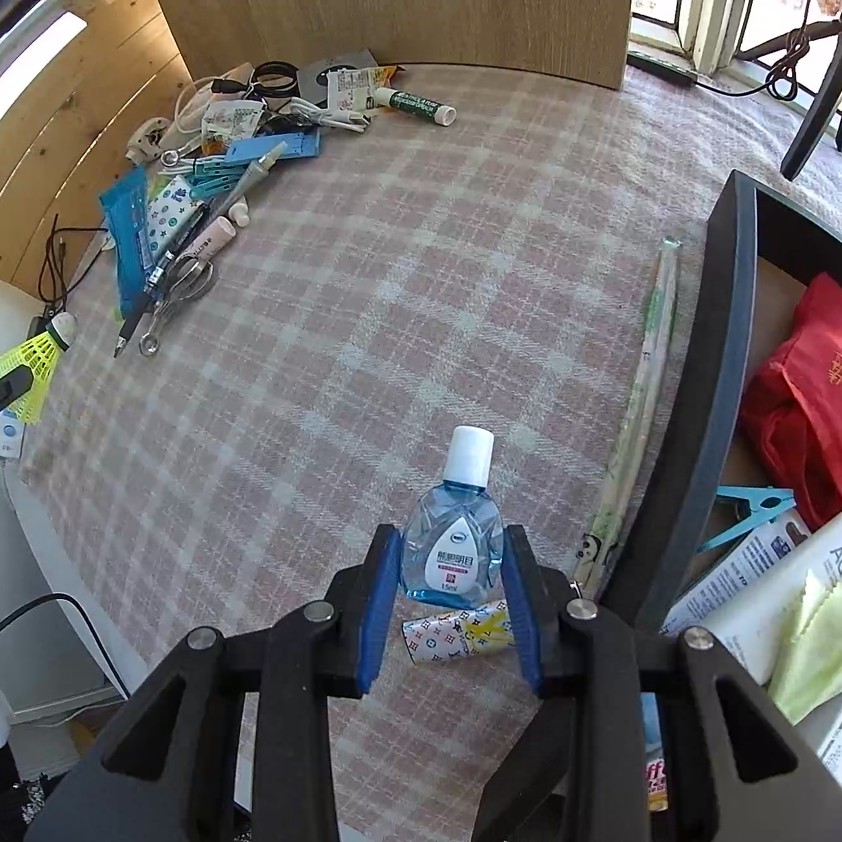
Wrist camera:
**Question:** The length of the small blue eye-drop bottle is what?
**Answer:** 5.4 centimetres

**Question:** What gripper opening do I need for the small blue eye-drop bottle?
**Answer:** 2.6 centimetres

